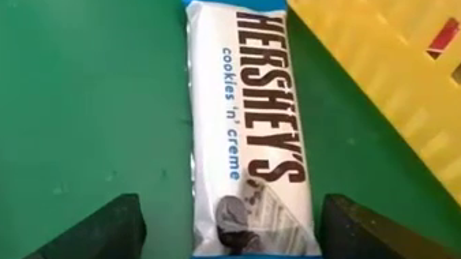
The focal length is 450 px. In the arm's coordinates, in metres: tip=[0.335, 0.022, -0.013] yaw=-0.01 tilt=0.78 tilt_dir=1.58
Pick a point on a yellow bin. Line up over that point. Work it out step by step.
Yellow bin: at (411, 49)
Where the gripper would land: (233, 218)
Error right in the picture: about 0.041 m
Error up in the picture: about 0.033 m
Picture right, in the arm's axes = (cos(yaw), sin(yaw)) = (cos(-0.01), sin(-0.01)) = (1.000, -0.010)
Picture up, in the arm's axes = (-sin(yaw), cos(yaw)) = (0.010, 1.000)
Move = error right * picture right + error up * picture up = 0.041 * (1.000, -0.010) + 0.033 * (0.010, 1.000) = (0.041, 0.033) m
Goal = tip + move = (0.335, 0.022) + (0.041, 0.033) = (0.376, 0.055) m
Length of the move = sqrt(0.041^2 + 0.033^2) = 0.053 m
Lined up already (within 0.02 m)? 0.053 >= 0.02, so no
